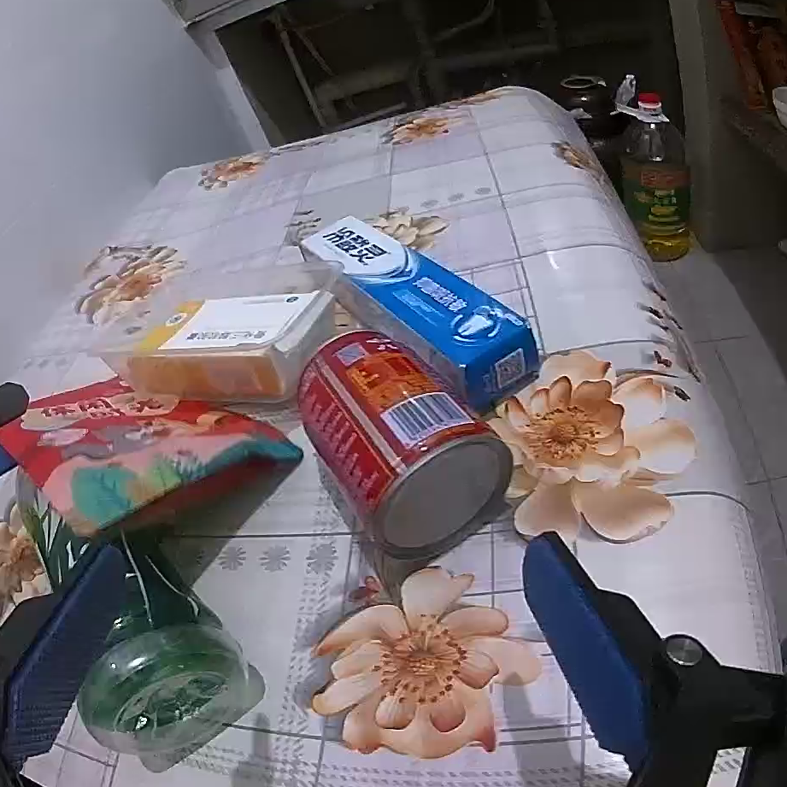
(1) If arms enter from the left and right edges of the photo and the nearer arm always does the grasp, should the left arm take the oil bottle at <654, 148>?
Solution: no
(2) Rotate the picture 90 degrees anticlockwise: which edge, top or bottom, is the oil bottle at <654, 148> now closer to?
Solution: top
